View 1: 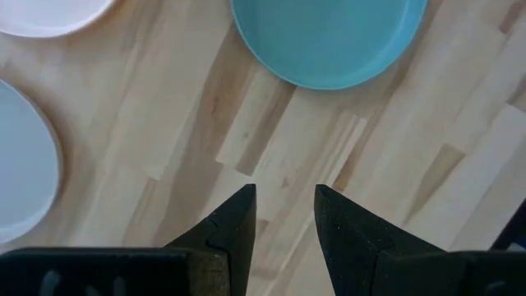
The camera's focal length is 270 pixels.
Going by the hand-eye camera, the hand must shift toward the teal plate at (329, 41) up.
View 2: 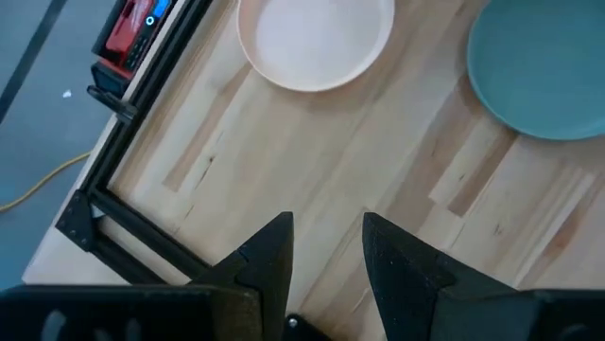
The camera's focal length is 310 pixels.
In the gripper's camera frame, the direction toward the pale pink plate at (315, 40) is up.
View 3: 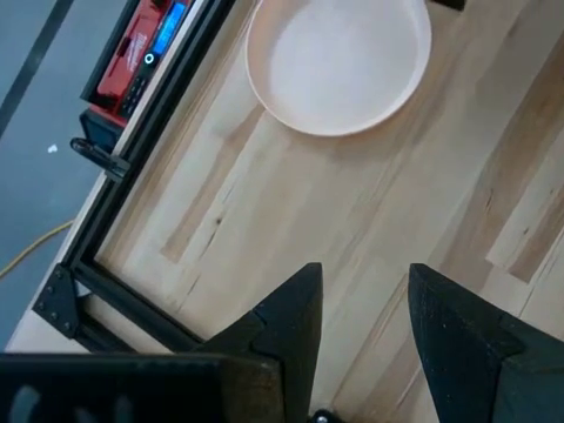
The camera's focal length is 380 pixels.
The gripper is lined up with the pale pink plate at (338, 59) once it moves 0.8 centimetres to the left and 7.2 centimetres up.
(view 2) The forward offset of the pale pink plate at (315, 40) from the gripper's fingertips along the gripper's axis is 31.4 centimetres.
